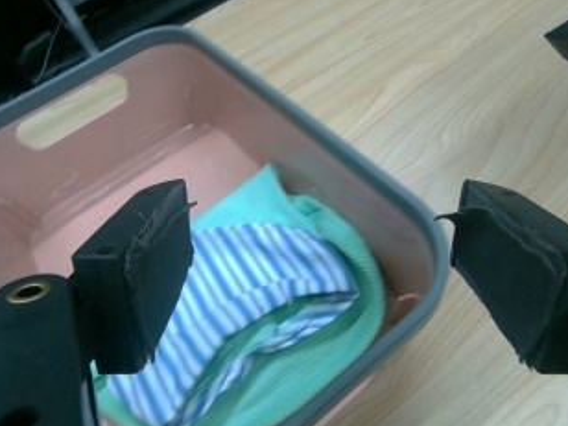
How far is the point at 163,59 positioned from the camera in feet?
0.989

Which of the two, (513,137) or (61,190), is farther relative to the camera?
(61,190)

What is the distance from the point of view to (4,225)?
28.9 centimetres

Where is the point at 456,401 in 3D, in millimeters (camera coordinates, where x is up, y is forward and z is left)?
(-98, 206, -90)

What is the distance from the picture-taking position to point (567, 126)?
0.943ft

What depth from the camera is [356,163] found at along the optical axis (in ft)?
0.628

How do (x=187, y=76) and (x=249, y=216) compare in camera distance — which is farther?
(x=187, y=76)

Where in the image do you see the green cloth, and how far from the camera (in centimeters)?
[336,351], 21.7 centimeters

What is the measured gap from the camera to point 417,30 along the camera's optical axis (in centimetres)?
38.2

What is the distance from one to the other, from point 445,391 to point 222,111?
9.58 inches

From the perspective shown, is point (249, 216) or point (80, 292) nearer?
point (80, 292)

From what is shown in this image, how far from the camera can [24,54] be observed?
1737mm

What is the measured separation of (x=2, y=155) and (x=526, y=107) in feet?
1.264

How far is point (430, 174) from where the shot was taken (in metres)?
0.286

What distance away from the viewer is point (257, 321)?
0.215 meters

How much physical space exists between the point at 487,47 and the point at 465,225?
327 mm

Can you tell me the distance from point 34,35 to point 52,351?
2.141 metres

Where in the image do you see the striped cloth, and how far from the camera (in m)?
[272,275], 0.234 m

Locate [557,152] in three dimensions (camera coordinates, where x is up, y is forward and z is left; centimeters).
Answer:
(4.3, 27.7, -19.4)
